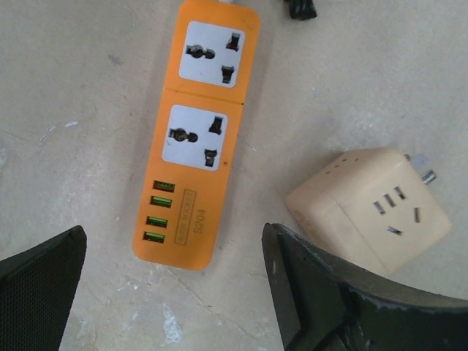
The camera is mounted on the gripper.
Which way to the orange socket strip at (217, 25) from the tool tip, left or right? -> right
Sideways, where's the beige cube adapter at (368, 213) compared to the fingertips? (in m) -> right 0.095
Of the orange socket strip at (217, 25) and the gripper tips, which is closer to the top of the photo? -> the orange socket strip at (217, 25)
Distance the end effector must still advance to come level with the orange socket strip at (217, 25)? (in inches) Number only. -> 4.2
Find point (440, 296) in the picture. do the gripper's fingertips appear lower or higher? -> higher
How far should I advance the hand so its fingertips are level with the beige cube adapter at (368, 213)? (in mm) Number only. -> 11
